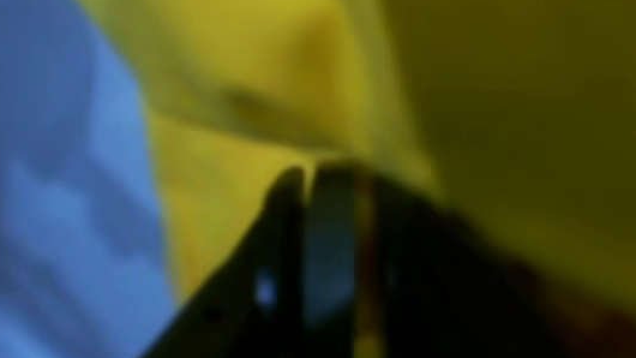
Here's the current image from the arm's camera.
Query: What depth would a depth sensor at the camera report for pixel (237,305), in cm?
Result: 8.0 cm.
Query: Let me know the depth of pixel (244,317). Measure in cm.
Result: 7.8 cm.
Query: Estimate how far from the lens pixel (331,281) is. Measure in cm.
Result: 8.6 cm.
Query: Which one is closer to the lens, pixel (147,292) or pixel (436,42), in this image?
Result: Pixel (436,42).
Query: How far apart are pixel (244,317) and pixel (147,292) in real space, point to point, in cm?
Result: 11.5 cm.
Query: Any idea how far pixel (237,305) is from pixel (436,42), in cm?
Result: 5.0 cm.
